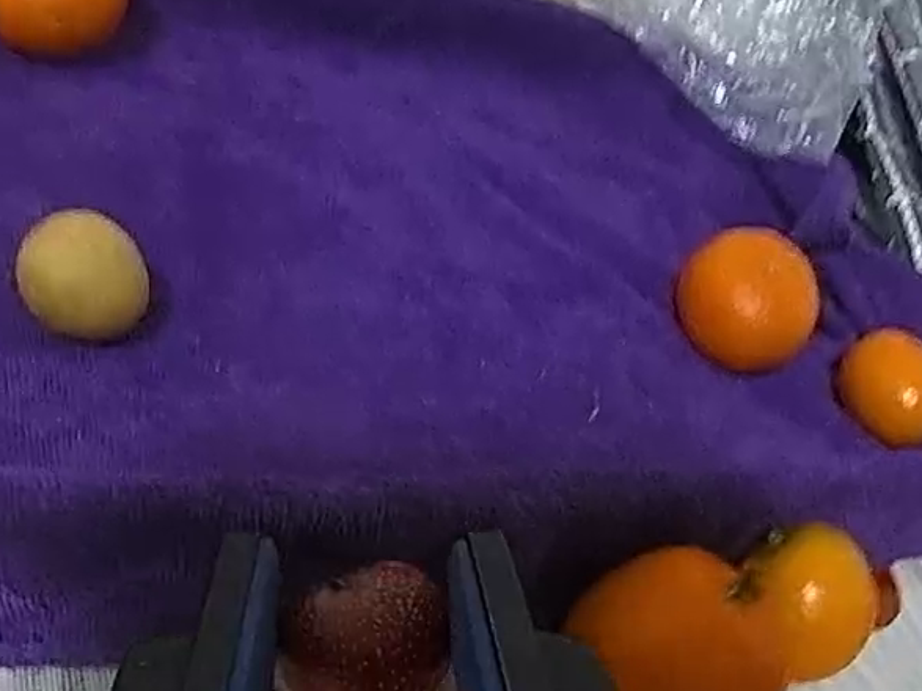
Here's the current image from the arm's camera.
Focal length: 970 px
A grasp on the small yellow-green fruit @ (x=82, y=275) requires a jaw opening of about 24 mm.
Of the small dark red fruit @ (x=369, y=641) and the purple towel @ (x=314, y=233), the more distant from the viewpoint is the purple towel.
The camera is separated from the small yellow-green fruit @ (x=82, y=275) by 172 mm.
